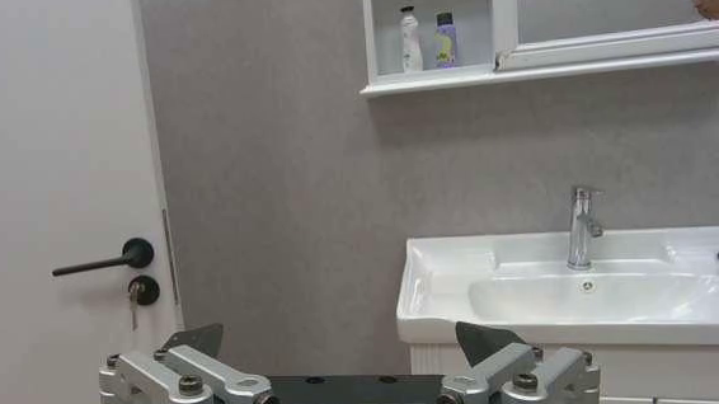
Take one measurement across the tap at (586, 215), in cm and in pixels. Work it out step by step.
Real size ≈ 19.8 cm
Edges: (584, 270), (588, 186)
Apparent size = sqrt((588 - 584)^2 + (270 - 186)^2) = 84 px
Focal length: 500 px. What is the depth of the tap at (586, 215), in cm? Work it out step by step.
Distance from the camera = focal length * real size / apparent size = 500 * 19.8 / 84 = 117.9 cm
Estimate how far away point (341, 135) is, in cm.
130.3
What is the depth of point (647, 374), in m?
0.794
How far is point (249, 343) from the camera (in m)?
1.472
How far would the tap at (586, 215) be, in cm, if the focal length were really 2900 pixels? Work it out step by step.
Distance from the camera = focal length * real size / apparent size = 2900 * 19.8 / 84 = 683.6 cm
